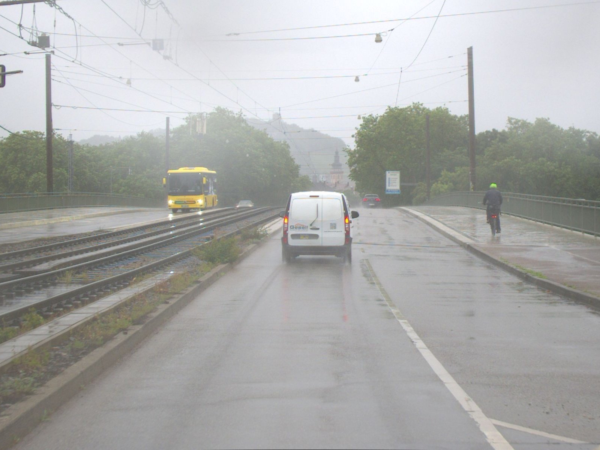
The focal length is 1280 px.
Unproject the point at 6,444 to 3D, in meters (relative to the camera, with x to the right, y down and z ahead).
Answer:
(-1.76, 1.30, 7.72)

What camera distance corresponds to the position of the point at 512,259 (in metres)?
30.9

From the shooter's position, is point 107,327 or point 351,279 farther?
point 351,279

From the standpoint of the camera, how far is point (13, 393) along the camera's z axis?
9199 millimetres

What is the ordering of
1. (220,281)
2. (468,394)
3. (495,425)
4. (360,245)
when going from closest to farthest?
(495,425) < (468,394) < (220,281) < (360,245)

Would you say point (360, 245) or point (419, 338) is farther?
point (360, 245)

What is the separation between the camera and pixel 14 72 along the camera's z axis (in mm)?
44784

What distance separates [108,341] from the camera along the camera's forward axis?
1266 centimetres

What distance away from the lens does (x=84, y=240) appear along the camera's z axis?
134 feet

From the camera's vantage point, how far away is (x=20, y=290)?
2140cm

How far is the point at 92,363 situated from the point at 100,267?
54.6ft

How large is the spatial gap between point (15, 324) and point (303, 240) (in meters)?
18.3

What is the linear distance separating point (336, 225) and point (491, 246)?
701cm

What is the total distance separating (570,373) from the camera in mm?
11804

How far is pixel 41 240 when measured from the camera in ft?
130

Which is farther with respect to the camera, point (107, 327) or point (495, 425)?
point (107, 327)

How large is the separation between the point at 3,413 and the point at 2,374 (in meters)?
1.46

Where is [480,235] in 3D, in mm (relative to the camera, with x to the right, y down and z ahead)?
(6069, 341, 43065)

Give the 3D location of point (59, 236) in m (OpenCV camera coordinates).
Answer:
(-8.05, 0.37, 43.08)

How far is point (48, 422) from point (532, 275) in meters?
19.2

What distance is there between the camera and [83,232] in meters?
46.1

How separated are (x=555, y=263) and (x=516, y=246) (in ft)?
23.1

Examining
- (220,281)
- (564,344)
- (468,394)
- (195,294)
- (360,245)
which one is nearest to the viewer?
(468,394)
